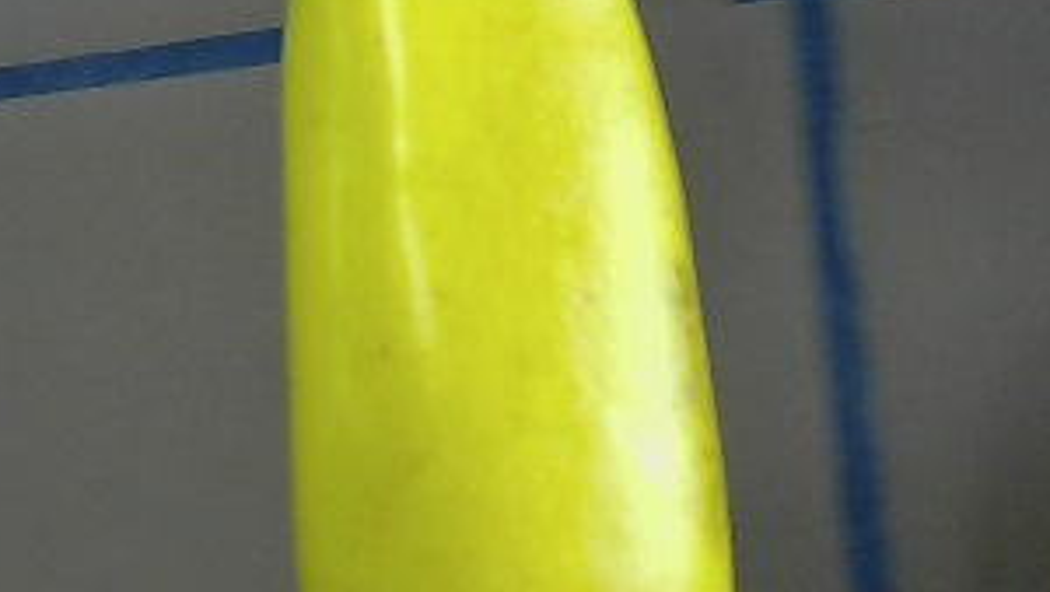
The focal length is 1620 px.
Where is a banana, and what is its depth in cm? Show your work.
Pixel: (505, 425)
Edge pixels: (293, 370), (702, 339)
Size in the image = sqrt((702 - 293)^2 + (370 - 339)^2) = 410 px
Real size ≈ 3.3 cm
Distance from the camera = focal length * real size / size in the image = 1620 * 3.3 / 410 = 13.0 cm
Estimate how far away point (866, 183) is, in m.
0.380
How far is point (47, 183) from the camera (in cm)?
47.7
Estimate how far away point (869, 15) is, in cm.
38.3
